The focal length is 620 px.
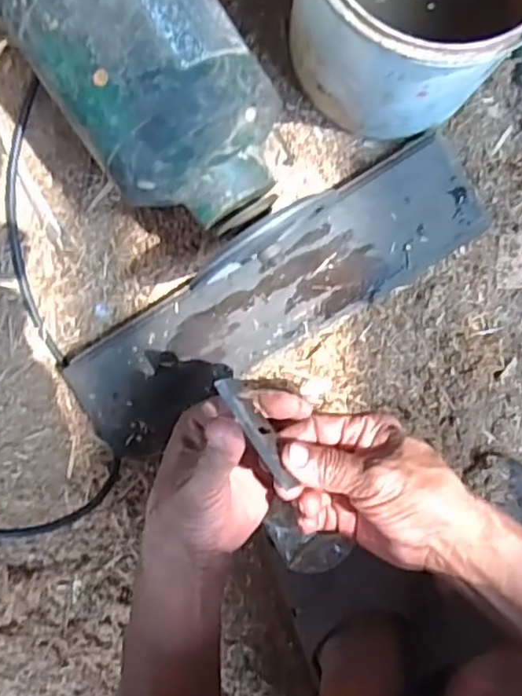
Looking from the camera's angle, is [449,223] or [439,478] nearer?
[439,478]

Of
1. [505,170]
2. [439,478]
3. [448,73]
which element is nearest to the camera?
[439,478]

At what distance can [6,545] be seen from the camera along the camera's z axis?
1.975 feet

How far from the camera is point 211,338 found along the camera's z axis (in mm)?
535

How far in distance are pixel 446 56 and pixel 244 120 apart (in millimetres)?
132

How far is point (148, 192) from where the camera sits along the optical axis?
0.41 metres

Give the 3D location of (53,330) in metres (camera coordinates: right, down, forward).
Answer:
(-0.183, -0.017, 0.578)

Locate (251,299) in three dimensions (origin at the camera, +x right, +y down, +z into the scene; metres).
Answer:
(-0.006, -0.042, 0.534)

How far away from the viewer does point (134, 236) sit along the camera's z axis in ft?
1.85

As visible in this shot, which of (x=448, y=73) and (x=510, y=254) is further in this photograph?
(x=510, y=254)

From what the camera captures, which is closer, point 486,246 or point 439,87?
point 439,87

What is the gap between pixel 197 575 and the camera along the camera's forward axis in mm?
423

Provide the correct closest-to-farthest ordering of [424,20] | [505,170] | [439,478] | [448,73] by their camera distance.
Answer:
[439,478] → [448,73] → [424,20] → [505,170]

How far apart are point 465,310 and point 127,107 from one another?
0.33 m

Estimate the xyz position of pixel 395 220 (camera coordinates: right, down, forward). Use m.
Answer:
(0.115, -0.110, 0.521)

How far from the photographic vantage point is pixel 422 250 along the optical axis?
522 millimetres

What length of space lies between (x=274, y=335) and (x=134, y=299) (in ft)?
0.44

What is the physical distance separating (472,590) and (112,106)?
1.208 feet

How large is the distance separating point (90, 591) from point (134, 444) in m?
0.16

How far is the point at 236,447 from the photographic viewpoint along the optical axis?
38.0cm

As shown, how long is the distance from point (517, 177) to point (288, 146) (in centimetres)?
21.1

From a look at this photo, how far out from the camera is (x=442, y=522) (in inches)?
14.23

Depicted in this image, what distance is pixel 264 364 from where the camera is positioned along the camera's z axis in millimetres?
546
